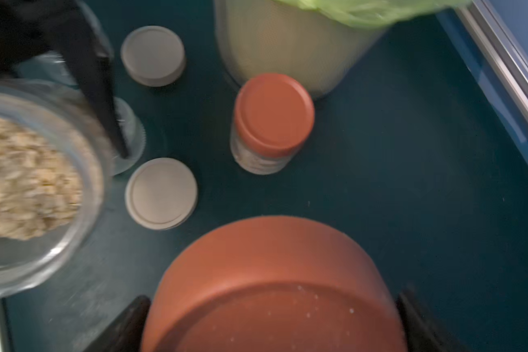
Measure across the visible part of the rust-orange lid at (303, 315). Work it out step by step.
True size ~ 6.9 cm
Endpoints: (148, 315), (398, 315)
Size in pixels = 398 - 148 = 250 px
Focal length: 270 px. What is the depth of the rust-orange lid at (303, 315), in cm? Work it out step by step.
Distance = focal length * true size / size in pixels = 270 * 6.9 / 250 = 7.5 cm
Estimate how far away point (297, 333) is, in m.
0.072
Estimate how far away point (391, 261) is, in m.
0.366
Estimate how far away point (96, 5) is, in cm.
40.4
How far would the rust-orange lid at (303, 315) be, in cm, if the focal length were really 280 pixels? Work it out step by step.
Distance = focal length * true size / size in pixels = 280 * 6.9 / 250 = 7.7 cm
